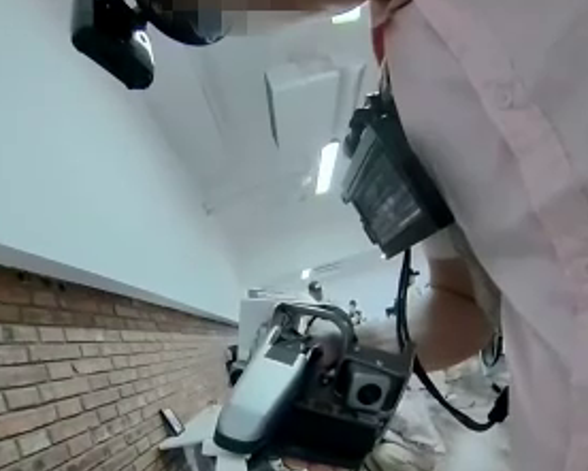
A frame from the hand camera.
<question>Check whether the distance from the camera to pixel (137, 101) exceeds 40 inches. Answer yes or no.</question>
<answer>yes</answer>
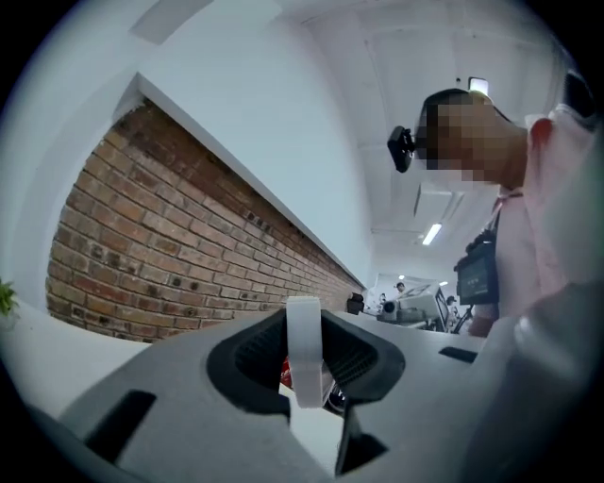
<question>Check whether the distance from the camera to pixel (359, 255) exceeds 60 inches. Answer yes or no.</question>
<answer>yes</answer>
